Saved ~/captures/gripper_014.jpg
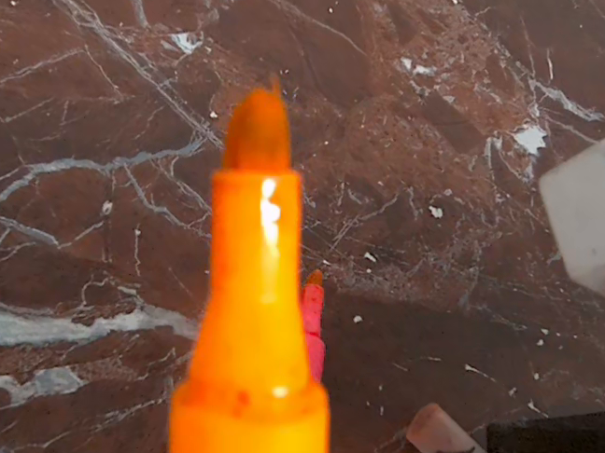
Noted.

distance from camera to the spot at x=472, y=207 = 28.3 cm
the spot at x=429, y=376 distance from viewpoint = 23.8 cm
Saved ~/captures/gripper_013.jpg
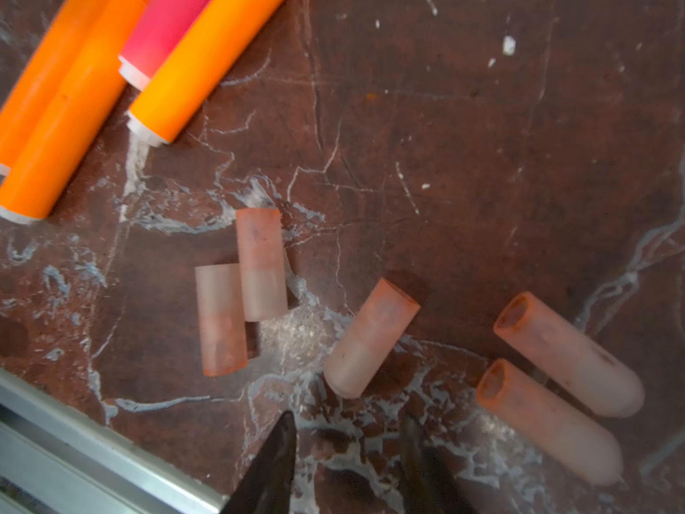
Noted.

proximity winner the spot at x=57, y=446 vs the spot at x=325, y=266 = the spot at x=325, y=266
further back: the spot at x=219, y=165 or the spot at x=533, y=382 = the spot at x=219, y=165
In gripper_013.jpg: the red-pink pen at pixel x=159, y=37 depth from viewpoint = 10.5 cm
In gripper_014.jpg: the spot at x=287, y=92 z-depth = 26.5 cm
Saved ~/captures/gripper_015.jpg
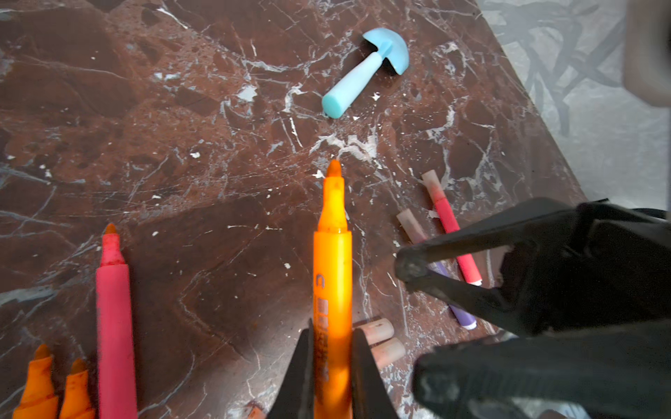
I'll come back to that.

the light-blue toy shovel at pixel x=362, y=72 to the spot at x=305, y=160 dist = 12.2 cm
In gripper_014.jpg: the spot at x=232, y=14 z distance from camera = 27.0 cm
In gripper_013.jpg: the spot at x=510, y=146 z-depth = 9.5 cm
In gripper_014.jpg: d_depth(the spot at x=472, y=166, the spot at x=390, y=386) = 6.5 cm
